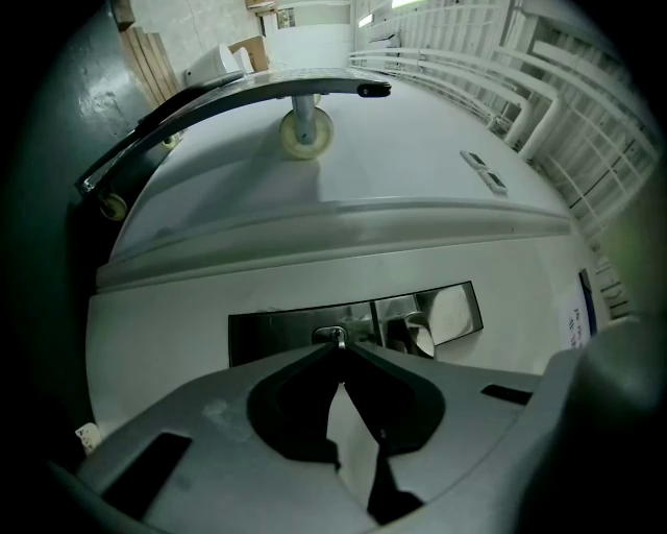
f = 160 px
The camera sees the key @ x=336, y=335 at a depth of 6 inches.
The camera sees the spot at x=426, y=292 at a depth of 7 inches.
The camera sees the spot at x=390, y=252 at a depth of 8 inches.
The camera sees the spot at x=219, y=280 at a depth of 8 inches.
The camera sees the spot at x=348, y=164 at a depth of 13 inches.
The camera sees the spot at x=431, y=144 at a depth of 15 inches.
